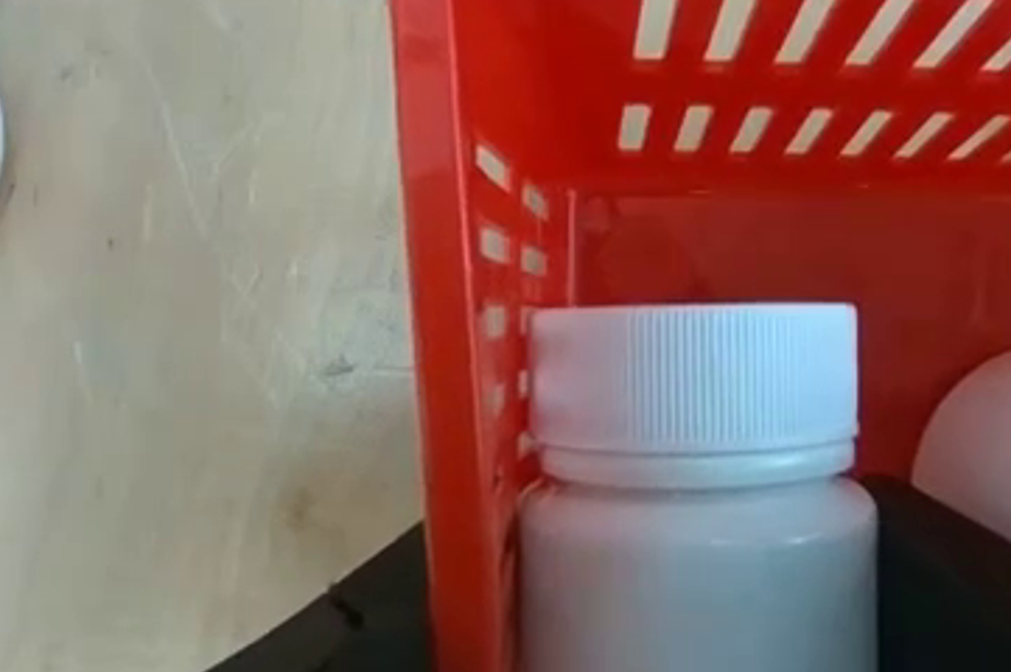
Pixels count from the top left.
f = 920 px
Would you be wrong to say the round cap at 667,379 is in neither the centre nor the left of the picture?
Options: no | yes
no
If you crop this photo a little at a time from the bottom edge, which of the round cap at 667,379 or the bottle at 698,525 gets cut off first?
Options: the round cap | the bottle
the bottle
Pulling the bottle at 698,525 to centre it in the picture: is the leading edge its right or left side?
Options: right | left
left
